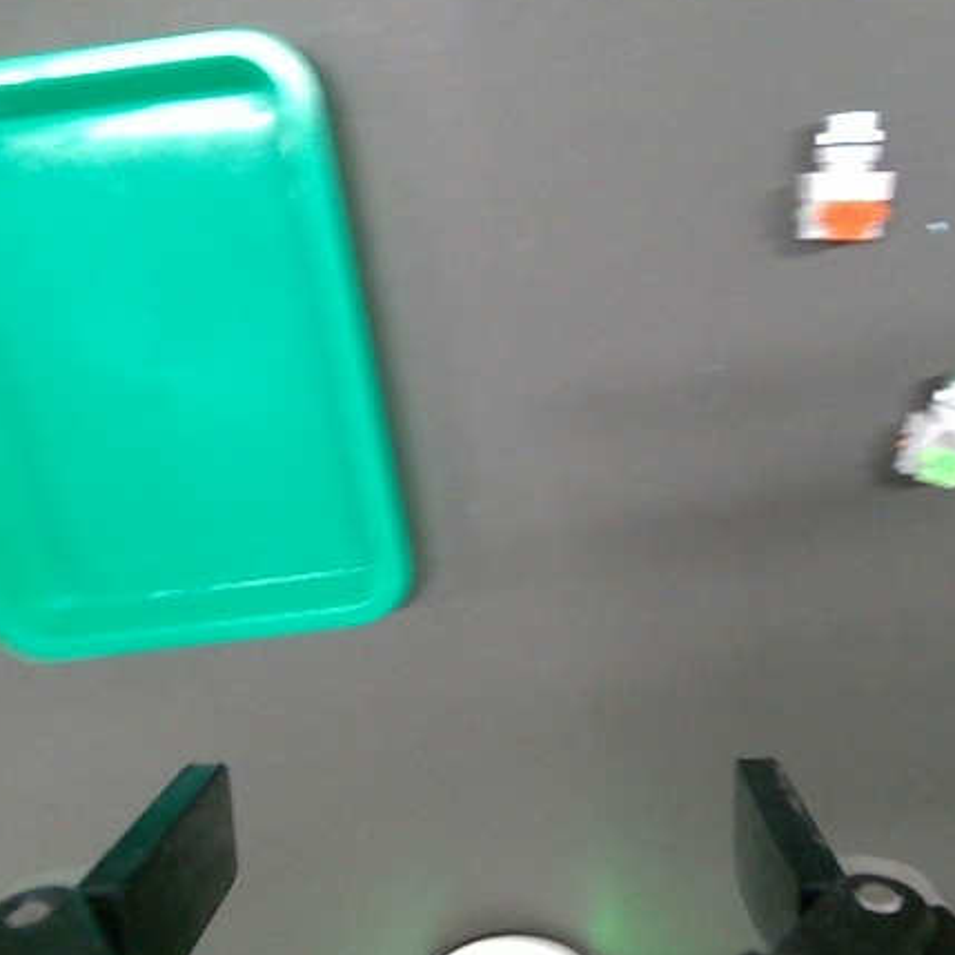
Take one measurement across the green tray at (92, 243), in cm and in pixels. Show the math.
True size ≈ 33.4 cm
Edges: (55, 53), (168, 646)
Size in the image = √((168 − 55)² + (646 − 53)²) = 604 px
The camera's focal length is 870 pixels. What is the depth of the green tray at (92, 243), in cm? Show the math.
Distance from the camera = focal length × true size / size in the image = 870 × 33.4 / 604 = 48.1 cm
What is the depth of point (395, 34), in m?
0.45
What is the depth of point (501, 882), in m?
0.64
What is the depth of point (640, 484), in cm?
53.4
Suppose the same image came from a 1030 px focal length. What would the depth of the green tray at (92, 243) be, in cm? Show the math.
Distance from the camera = focal length × true size / size in the image = 1030 × 33.4 / 604 = 57.0 cm
